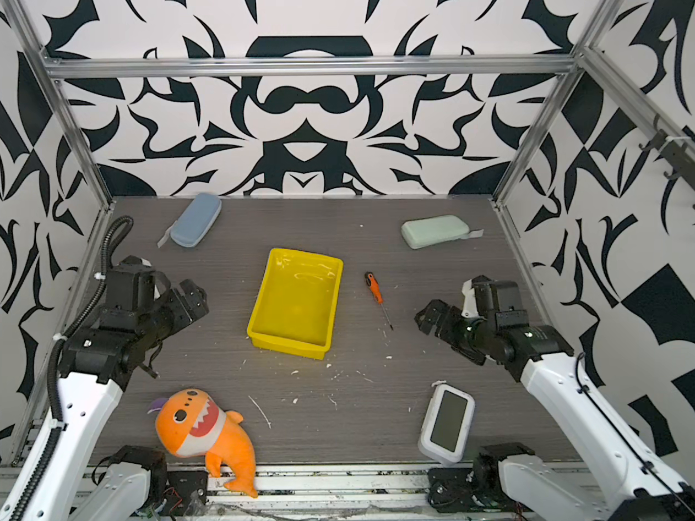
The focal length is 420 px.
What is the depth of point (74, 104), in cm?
103.8
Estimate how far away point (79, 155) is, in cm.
111.7
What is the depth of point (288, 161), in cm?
117.8
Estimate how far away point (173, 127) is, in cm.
110.4
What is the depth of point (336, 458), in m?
0.793
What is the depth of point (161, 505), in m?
0.726
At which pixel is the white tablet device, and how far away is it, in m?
(449, 413), 0.803 m
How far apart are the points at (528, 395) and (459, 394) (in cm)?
28.3
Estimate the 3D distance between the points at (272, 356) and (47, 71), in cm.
81.8
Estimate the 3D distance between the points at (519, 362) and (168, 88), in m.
0.926
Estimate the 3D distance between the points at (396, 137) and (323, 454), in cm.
80.3
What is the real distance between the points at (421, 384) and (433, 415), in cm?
9.0
